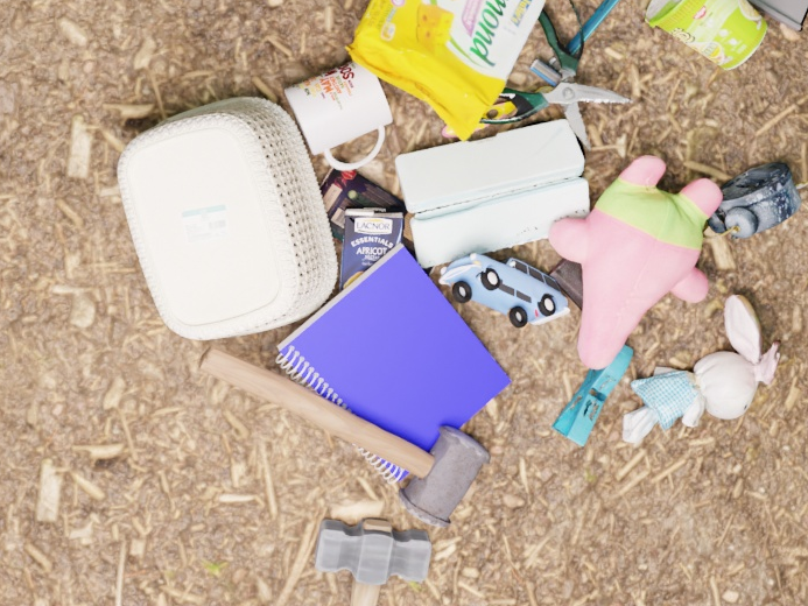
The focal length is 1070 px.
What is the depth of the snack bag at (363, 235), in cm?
115.1
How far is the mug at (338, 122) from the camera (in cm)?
111.7
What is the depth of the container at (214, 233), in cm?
106.2
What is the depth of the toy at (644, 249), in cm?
114.3
